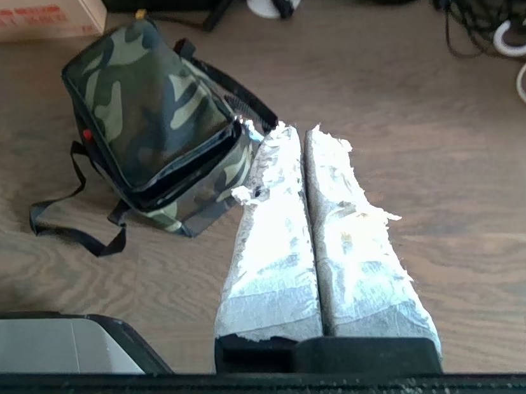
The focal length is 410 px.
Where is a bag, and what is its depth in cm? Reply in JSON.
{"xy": [175, 124], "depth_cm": 59.4}
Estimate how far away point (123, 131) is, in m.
0.59
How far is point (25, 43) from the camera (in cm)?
88.8
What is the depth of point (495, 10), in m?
0.80
